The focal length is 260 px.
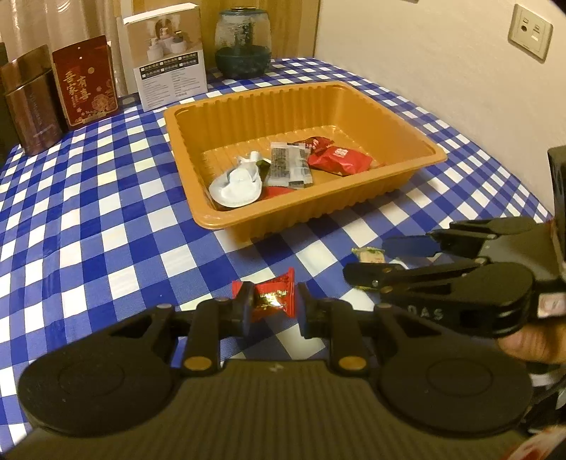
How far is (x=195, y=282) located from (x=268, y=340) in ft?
0.253

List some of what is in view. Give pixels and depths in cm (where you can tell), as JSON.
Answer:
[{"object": "white carton", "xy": [169, 57], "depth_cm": 37.2}, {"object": "glass jar", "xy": [244, 42]}, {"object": "socket", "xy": [531, 32]}, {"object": "red box", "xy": [86, 84], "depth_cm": 33.4}, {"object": "white packet", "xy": [237, 184], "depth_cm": 22.3}, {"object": "brown tin", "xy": [30, 103]}]

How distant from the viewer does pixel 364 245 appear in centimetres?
24.1

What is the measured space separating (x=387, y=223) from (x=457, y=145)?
0.304 m

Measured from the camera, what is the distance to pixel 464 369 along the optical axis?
0.047m

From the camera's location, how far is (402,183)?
0.282m

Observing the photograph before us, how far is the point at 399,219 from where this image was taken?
0.264 m

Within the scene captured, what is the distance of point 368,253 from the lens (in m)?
0.222

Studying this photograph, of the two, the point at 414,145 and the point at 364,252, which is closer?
the point at 364,252

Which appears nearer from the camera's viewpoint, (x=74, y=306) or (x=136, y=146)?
(x=74, y=306)

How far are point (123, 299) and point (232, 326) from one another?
0.147m

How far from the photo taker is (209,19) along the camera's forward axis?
458 mm

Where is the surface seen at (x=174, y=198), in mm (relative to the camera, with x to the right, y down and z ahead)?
(-111, -27, 273)

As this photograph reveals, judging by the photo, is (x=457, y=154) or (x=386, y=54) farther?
(x=386, y=54)

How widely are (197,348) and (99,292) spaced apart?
0.599ft

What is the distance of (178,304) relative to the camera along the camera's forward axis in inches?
7.63

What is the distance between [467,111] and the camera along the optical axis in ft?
1.317

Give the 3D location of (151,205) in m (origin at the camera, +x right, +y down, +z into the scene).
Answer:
(-0.135, -0.019, 0.264)
